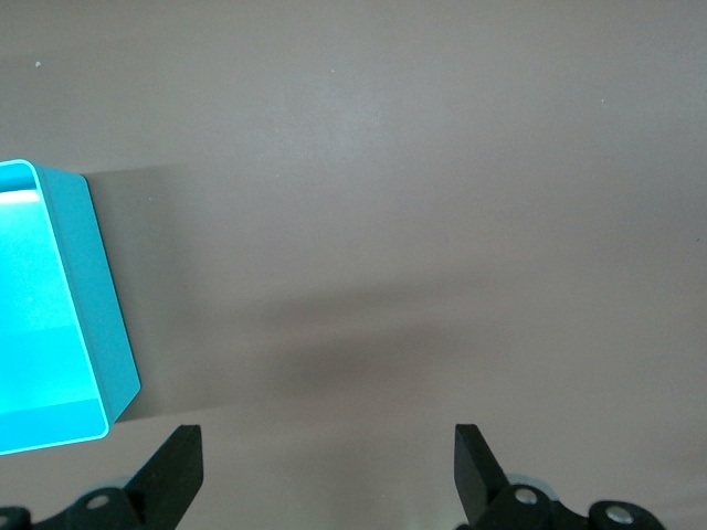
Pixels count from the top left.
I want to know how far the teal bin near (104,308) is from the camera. Approximately 52.5 centimetres.
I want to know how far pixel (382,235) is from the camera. Approximately 56.0 centimetres.
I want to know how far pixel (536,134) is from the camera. Approximately 53.9 centimetres.
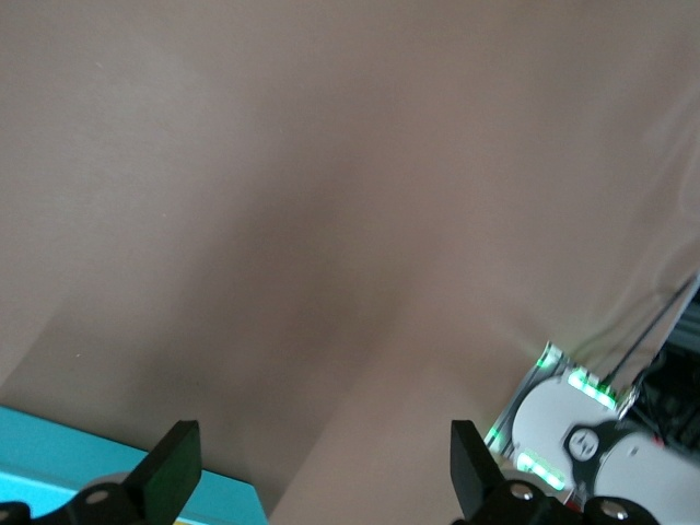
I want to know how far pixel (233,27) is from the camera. Approximately 41.7 centimetres.
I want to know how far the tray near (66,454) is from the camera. Approximately 39.2 centimetres.
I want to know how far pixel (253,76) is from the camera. Approximately 43.3 centimetres.
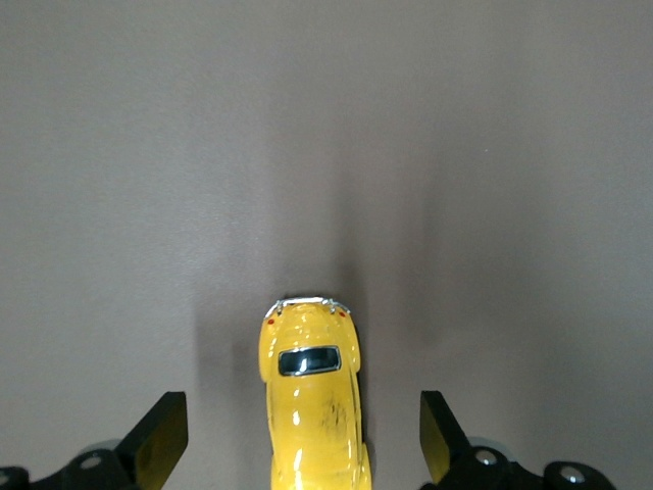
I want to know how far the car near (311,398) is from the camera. Approximately 16.0 centimetres.
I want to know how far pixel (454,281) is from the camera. Approximately 19.6 centimetres.
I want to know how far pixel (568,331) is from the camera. Approximately 20.1 centimetres.
